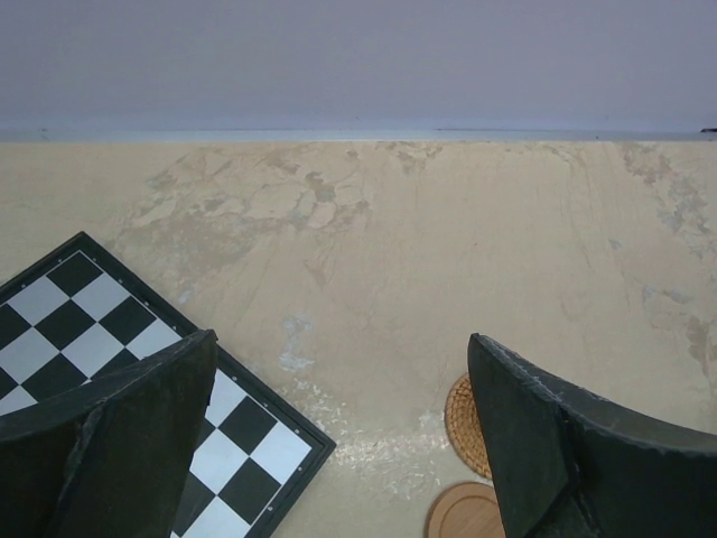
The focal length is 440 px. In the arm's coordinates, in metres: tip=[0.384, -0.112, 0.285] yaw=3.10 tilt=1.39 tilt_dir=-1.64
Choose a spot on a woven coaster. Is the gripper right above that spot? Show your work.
Woven coaster: at (462, 415)
Going straight down, the gripper lands at: (308, 457)
Offset right in the picture ≈ 0.141 m
Offset up in the picture ≈ 0.042 m
Picture right, in the arm's axes = (cos(yaw), sin(yaw)) = (cos(3.10), sin(3.10)) = (-0.999, 0.042)
Picture up, in the arm's axes = (-sin(yaw), cos(yaw)) = (-0.042, -0.999)
Move = offset right × picture right + offset up × picture up = 0.141 × (-0.999, 0.042) + 0.042 × (-0.042, -0.999) = (-0.143, -0.036) m
Goal = tip + move = (0.384, -0.112) + (-0.143, -0.036) = (0.241, -0.148) m
Length of the move = √((-0.143)² + (-0.036)²) = 0.147 m
Lined up (within 0.02 m)? 0.147 ≥ 0.02, so no
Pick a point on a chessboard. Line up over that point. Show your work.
Chessboard: at (81, 318)
Going straight down, the gripper lands at: (308, 457)
Offset right in the picture ≈ -0.206 m
Offset up in the picture ≈ 0.107 m
Picture right, in the arm's axes = (cos(yaw), sin(yaw)) = (cos(3.10), sin(3.10)) = (-0.999, 0.042)
Picture up, in the arm's axes = (-sin(yaw), cos(yaw)) = (-0.042, -0.999)
Move = offset right × picture right + offset up × picture up = -0.206 × (-0.999, 0.042) + 0.107 × (-0.042, -0.999) = (0.201, -0.116) m
Goal = tip + move = (0.384, -0.112) + (0.201, -0.116) = (0.585, -0.228) m
Length of the move = √(0.201² + (-0.116)²) = 0.232 m
Lined up before the move (within 0.02 m)? 0.232 ≥ 0.02, so no
